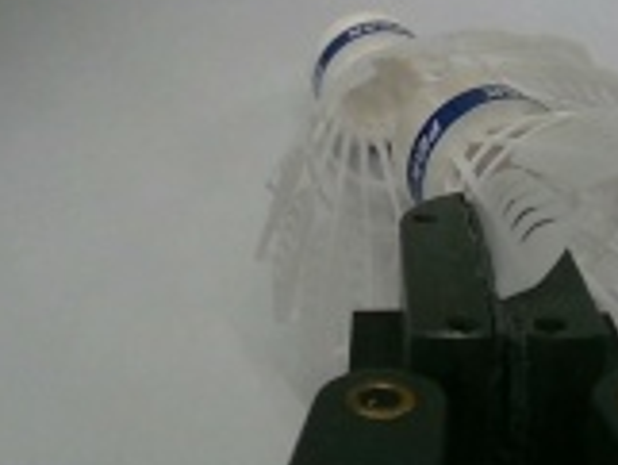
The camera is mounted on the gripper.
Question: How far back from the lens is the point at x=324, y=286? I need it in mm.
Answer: roughly 150 mm

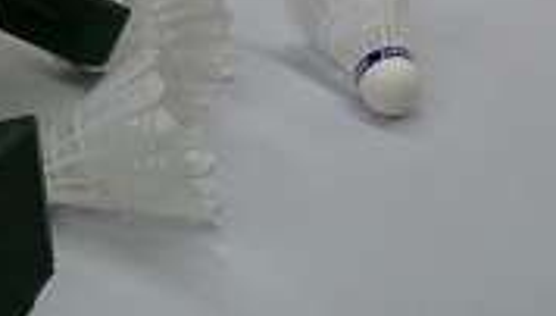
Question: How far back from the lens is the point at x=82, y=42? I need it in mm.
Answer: roughly 222 mm

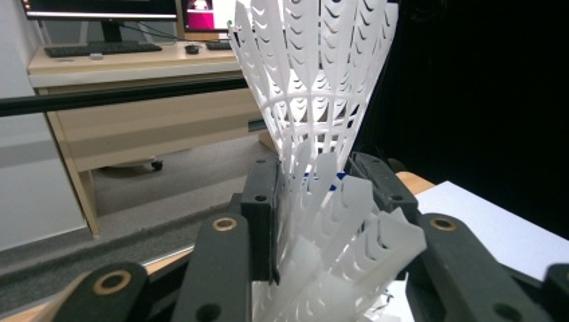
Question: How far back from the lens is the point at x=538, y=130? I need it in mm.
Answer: roughly 989 mm

